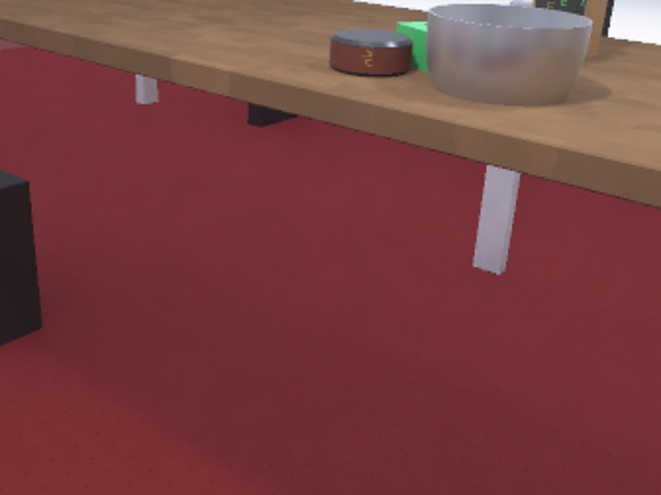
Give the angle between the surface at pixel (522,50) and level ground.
88 degrees
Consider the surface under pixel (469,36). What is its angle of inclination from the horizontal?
89 degrees
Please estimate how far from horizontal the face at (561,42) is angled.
89 degrees
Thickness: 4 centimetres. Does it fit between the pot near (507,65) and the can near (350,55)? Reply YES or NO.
NO
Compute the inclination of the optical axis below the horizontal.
25 degrees
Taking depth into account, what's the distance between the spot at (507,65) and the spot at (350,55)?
17 centimetres
